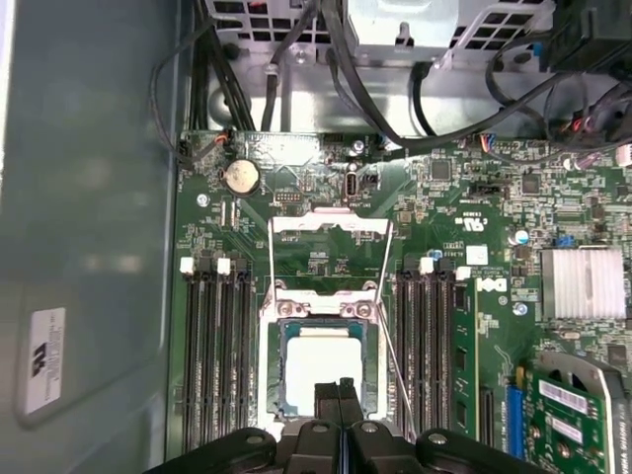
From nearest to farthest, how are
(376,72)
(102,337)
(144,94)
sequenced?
(102,337), (144,94), (376,72)

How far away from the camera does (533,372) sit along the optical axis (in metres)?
0.214

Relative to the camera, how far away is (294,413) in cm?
22.2

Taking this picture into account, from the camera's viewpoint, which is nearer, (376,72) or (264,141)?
(264,141)

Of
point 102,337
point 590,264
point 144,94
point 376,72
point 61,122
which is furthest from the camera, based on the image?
point 376,72

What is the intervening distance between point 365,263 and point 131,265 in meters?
0.129

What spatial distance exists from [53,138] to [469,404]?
0.221m

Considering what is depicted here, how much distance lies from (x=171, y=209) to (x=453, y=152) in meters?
0.178

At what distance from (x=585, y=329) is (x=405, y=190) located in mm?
140

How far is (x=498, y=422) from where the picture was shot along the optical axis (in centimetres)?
23.2

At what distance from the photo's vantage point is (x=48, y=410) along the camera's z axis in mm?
123

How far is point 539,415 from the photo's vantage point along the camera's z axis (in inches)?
8.17

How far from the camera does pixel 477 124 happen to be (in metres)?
0.237

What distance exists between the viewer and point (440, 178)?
245 mm

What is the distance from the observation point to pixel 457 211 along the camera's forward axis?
0.243m

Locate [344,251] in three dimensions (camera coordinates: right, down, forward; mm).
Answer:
(18, 6, 239)

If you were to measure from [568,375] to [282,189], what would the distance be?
0.595 feet

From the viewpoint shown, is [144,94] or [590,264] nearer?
[144,94]

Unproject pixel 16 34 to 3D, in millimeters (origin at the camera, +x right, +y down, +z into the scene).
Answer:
(-81, -56, 106)

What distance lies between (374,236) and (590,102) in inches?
6.71

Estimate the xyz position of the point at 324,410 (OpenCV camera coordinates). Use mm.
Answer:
(3, 56, 129)

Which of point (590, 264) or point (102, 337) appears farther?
point (590, 264)

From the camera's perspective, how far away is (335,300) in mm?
230
